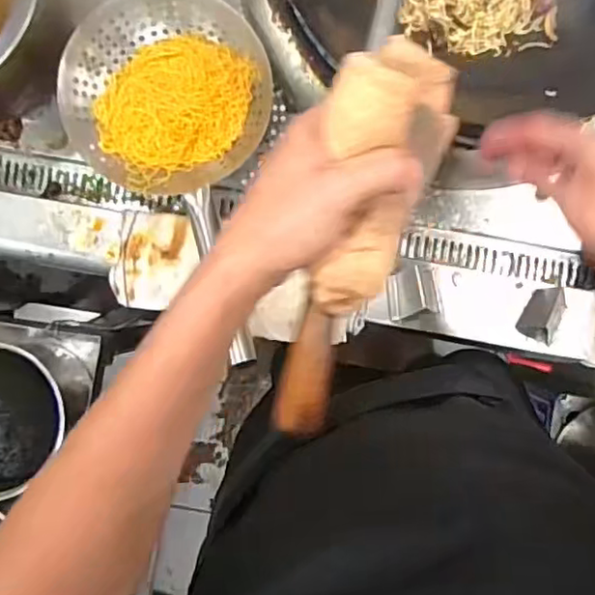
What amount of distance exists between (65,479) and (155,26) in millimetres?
559

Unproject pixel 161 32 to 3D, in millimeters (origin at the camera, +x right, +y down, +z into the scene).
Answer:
(-156, -312, 724)

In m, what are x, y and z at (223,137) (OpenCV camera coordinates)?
(-0.082, -0.185, 0.709)

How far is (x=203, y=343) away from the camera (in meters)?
0.351

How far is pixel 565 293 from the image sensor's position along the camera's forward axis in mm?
690

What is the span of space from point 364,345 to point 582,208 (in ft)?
3.892

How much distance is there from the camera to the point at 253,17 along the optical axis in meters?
0.695

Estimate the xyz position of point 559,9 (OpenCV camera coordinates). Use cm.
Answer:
(27.8, -30.6, 63.0)

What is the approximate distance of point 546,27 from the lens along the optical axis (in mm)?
627

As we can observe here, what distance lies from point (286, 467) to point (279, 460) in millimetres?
11

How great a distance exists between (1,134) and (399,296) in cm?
52.2

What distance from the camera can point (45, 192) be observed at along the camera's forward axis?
2.512 ft

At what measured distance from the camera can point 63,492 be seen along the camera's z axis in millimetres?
342

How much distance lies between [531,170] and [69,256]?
1.768 feet

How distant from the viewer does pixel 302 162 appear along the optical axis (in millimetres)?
329

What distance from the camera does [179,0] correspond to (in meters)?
0.705

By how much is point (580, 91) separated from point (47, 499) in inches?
21.67

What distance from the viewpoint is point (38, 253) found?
2.472ft
